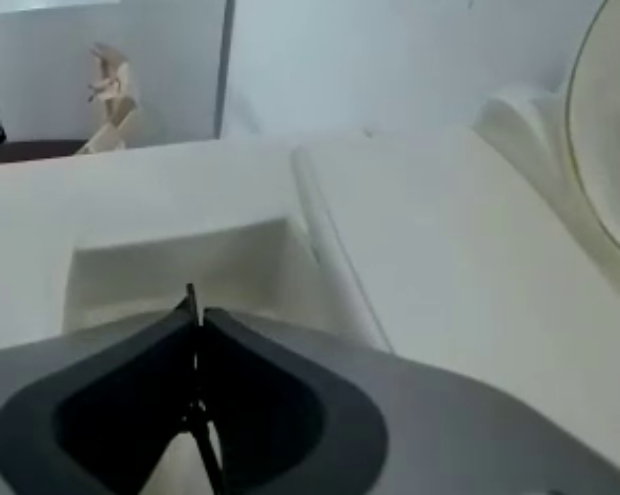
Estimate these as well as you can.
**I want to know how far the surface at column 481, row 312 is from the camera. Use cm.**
The camera is 13.3 cm from the surface at column 481, row 312.

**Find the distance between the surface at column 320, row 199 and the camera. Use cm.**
It's 14.3 cm away.

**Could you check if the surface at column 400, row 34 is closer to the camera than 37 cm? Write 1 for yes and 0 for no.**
1

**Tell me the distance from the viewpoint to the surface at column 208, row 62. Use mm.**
That's 674 mm.

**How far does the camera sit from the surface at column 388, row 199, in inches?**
Roughly 6.0 in from the viewpoint.

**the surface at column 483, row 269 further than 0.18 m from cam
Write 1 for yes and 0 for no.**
0

